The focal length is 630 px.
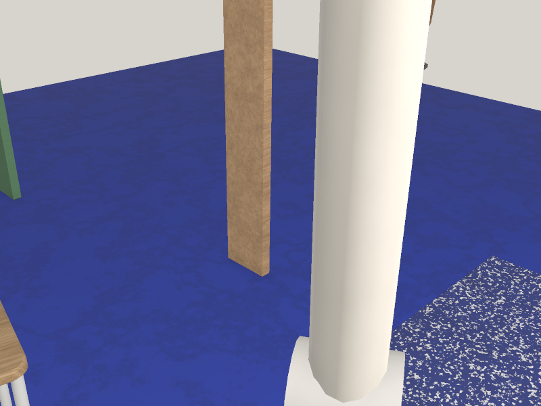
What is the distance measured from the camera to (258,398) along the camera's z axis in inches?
75.74

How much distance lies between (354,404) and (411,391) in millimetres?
250

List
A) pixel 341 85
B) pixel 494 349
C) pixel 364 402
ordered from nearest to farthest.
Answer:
pixel 341 85 → pixel 364 402 → pixel 494 349

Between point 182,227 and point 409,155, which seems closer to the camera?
point 409,155

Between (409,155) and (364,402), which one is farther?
(364,402)

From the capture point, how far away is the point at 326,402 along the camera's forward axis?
0.539m

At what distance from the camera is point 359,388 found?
1.732ft

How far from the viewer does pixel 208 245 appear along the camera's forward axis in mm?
2753

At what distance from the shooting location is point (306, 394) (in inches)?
21.37

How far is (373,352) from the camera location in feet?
1.678

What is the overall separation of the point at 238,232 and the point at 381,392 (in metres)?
2.029

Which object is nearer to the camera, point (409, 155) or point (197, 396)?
point (409, 155)

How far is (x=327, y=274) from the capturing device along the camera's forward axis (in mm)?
478

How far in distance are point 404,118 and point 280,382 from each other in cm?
169.9

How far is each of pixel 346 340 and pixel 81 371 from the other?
1.716 meters

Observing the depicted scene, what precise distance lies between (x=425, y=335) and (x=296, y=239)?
1.954 m

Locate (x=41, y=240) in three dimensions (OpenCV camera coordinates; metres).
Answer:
(-1.004, 0.165, 2.772)

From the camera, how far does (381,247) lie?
45.6 centimetres

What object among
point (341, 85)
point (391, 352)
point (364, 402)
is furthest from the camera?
point (391, 352)

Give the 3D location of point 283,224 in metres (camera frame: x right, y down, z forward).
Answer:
(0.061, 0.102, 2.929)

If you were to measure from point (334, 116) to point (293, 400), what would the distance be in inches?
10.34

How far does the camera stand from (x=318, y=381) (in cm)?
54.2

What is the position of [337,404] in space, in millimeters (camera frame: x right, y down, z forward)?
(57, 171, 537)
